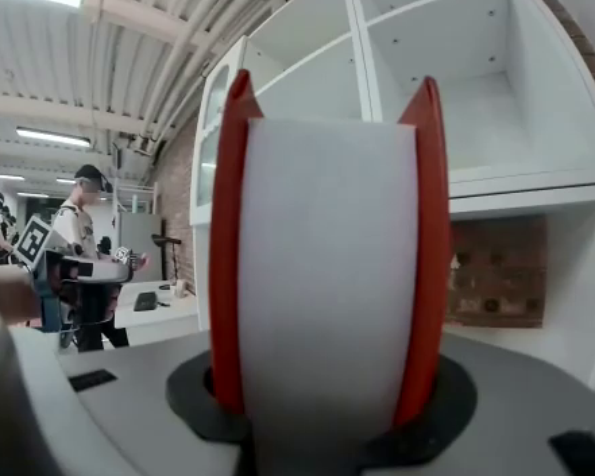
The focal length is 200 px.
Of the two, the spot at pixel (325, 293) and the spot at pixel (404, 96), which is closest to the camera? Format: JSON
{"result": "spot at pixel (325, 293)"}

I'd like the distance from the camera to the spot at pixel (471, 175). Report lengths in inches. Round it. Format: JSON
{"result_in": 7}

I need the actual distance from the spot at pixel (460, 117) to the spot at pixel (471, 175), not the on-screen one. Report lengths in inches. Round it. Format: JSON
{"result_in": 12}

